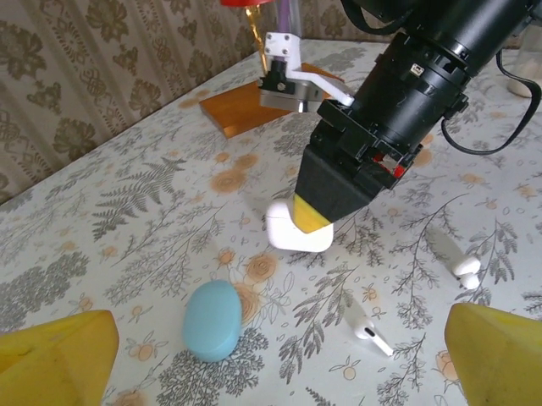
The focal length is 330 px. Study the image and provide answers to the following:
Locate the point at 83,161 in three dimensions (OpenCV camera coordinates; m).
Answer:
(-0.294, -0.064, 0.506)

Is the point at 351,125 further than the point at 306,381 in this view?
No

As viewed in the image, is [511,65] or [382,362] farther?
[511,65]

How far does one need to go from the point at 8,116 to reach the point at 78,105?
9.3 centimetres

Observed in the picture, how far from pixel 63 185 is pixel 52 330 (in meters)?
0.463

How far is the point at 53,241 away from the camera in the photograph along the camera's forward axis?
1.238 feet

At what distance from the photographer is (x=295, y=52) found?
0.774ft

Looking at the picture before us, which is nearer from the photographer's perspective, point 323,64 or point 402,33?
point 402,33

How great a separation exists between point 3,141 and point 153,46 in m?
0.281

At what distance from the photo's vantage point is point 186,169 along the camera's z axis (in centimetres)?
44.0

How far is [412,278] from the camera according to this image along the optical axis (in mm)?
266

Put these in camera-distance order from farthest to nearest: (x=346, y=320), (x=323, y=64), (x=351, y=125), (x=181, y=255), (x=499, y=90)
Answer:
(x=323, y=64) > (x=499, y=90) > (x=181, y=255) > (x=346, y=320) > (x=351, y=125)

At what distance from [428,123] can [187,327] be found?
0.706ft

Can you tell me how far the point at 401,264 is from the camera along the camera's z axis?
0.278 meters

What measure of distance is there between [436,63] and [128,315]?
300mm

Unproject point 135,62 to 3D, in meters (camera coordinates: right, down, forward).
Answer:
(-0.237, -0.242, 0.559)

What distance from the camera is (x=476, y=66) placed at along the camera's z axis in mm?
188

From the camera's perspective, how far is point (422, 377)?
212mm

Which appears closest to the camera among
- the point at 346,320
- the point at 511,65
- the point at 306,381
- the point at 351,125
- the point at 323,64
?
the point at 351,125

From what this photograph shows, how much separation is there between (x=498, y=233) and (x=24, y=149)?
1.948ft

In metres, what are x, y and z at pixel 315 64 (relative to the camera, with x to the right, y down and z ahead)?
(0.081, -0.269, 0.637)

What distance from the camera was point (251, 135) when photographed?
47.7cm

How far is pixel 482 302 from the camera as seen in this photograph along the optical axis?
24.1 centimetres
